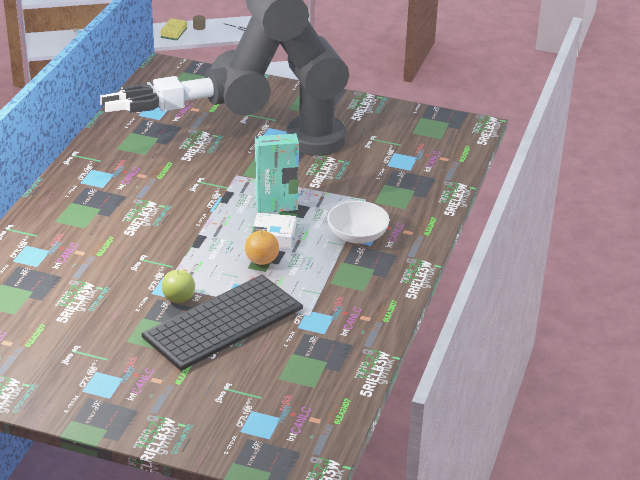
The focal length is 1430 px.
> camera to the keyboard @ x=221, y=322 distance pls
Somewhere near 2.80 meters.
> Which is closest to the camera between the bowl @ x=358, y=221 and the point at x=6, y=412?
the point at x=6, y=412
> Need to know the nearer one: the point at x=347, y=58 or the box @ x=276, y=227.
The box @ x=276, y=227 is closer to the camera.
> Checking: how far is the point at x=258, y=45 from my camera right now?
Depth: 3.15 meters.
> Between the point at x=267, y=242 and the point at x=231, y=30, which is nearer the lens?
It looks like the point at x=267, y=242 is nearer.
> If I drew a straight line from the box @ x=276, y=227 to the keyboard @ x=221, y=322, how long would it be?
0.32 meters
